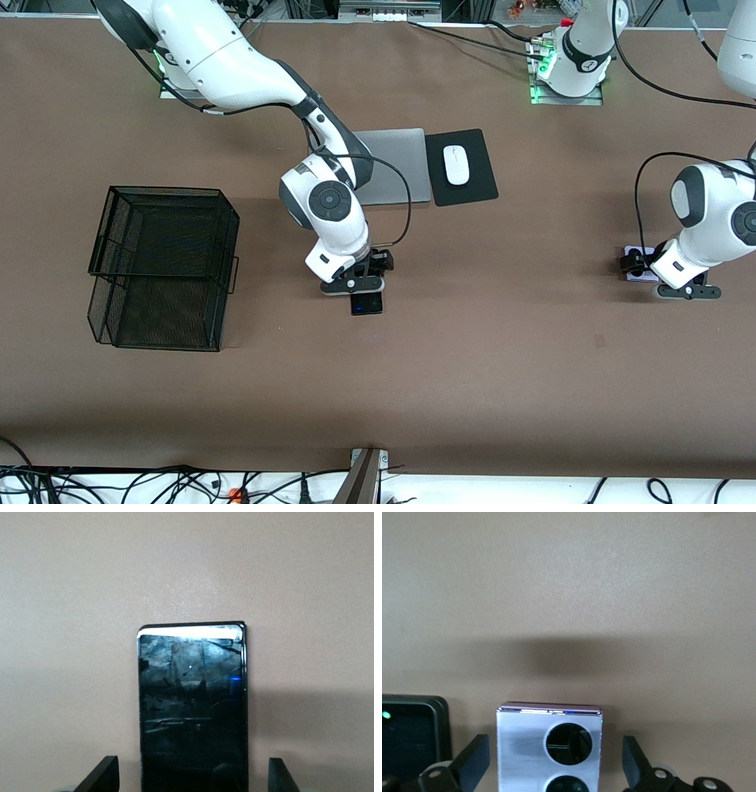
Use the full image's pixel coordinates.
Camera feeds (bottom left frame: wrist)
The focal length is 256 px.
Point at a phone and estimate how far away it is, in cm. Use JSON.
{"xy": [193, 723], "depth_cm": 16.9}
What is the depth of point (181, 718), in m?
0.170
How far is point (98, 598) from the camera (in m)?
0.183
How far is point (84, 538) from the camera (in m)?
0.182
